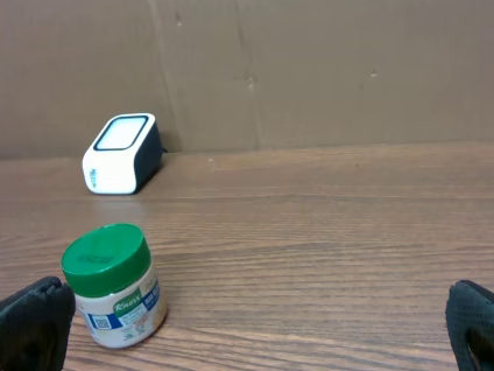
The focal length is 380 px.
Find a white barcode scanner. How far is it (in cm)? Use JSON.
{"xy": [121, 161], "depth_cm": 55.5}
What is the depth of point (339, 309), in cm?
32.2
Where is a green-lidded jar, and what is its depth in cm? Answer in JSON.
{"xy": [105, 260], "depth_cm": 29.0}
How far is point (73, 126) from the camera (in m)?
0.743
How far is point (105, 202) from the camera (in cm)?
56.3
